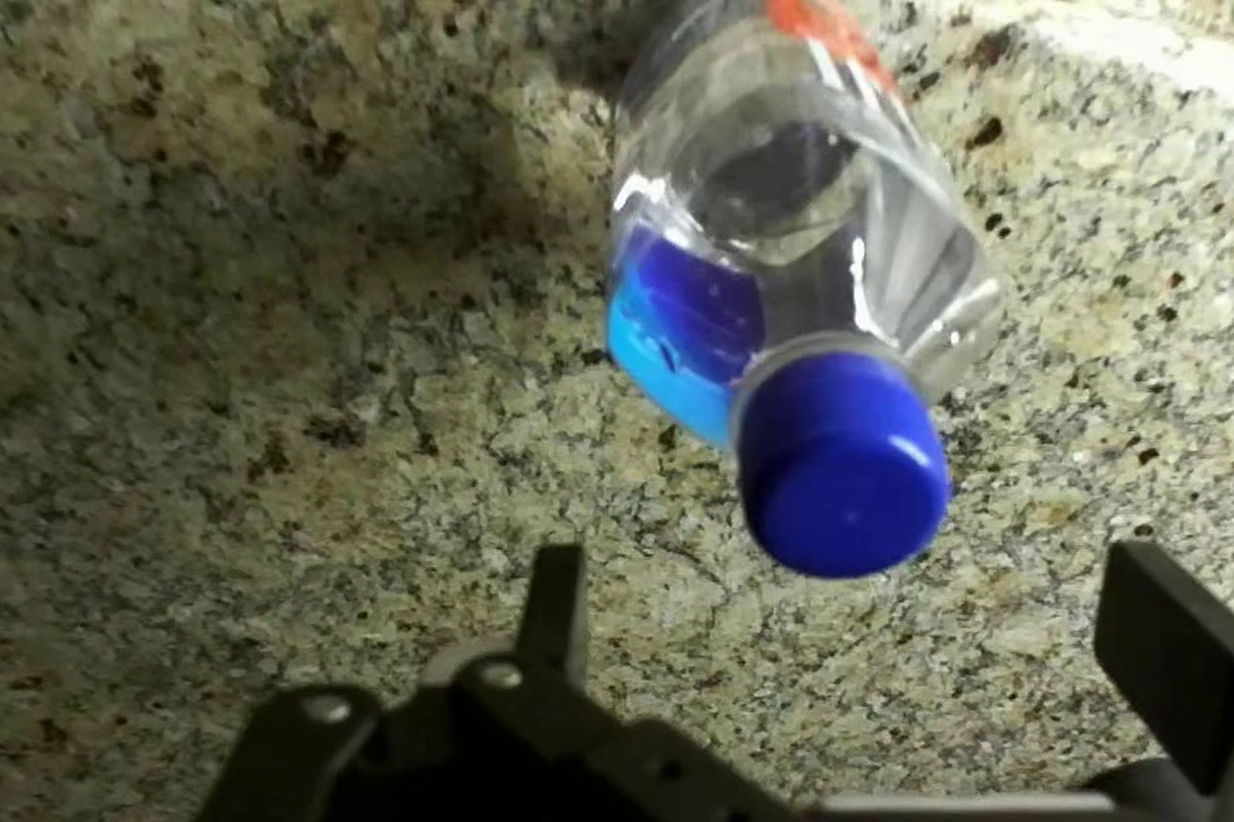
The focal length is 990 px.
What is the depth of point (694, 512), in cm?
38.5
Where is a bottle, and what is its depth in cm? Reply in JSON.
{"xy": [802, 286], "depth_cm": 16.5}
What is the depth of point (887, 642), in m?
0.438
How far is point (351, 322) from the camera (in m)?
0.327
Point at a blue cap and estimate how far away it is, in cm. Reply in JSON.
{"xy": [844, 472], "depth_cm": 13.7}
